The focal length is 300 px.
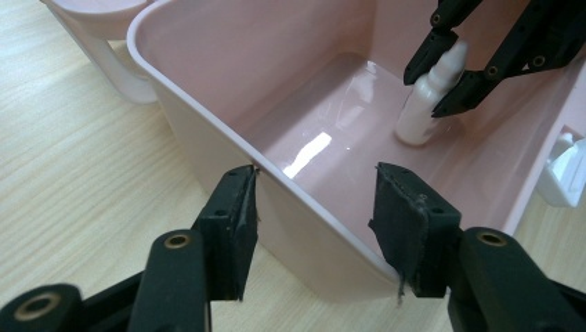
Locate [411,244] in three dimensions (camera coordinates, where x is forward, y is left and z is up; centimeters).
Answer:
(7.4, -3.0, -2.0)

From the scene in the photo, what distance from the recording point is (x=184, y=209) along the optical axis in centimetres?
21.7

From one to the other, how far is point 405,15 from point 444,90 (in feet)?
0.310

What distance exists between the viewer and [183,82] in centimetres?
16.6

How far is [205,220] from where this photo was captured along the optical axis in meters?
0.068

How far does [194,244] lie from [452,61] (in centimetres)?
18.9

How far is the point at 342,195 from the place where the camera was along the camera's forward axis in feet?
0.758

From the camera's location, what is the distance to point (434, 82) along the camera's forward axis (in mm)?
198

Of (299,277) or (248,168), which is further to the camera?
(299,277)

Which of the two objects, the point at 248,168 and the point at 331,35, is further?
the point at 331,35

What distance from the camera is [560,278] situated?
21.5 cm

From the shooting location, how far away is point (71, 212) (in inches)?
8.19

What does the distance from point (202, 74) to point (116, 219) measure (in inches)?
4.71

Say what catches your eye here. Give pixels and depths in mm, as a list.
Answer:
- box floor (357, 129): 263 mm

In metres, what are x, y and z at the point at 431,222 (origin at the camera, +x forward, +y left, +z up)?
(0.068, -0.032, -0.013)

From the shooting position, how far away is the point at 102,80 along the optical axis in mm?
266

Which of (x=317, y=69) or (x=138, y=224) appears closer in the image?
(x=138, y=224)

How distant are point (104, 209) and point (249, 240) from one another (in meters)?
0.176
